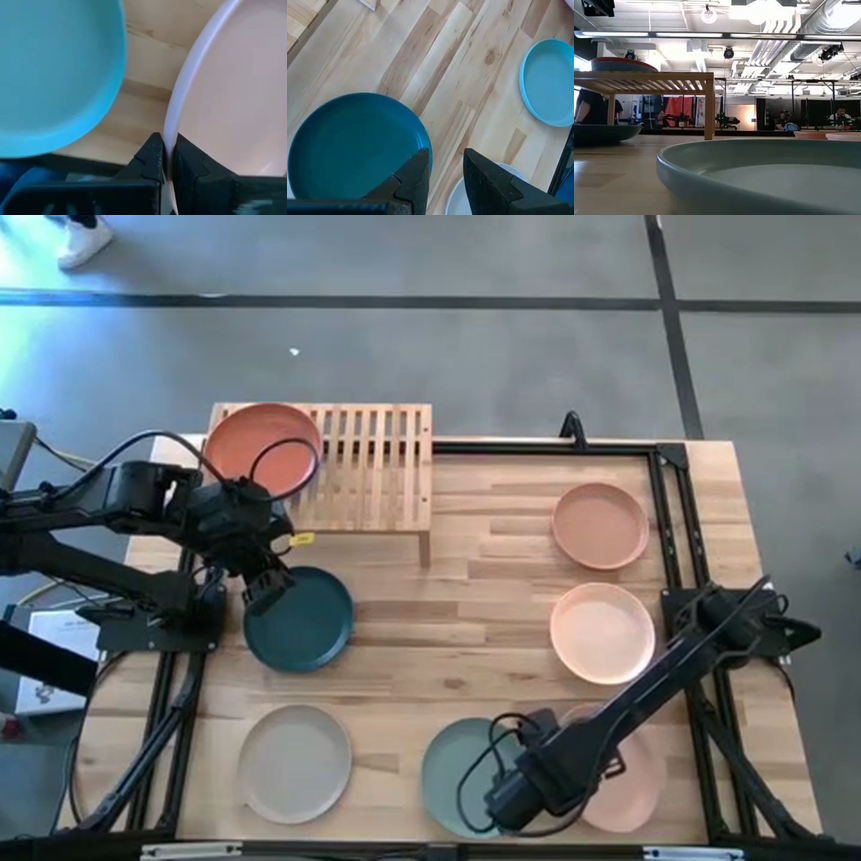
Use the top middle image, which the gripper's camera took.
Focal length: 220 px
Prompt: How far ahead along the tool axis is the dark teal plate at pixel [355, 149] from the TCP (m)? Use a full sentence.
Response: The approach depth from the fingertips to the dark teal plate at pixel [355, 149] is about 0.195m.

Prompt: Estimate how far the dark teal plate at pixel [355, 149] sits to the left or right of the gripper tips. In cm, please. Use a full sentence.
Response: Compared with the fingertips, the dark teal plate at pixel [355, 149] sits off to the side by 12.4cm to the left.

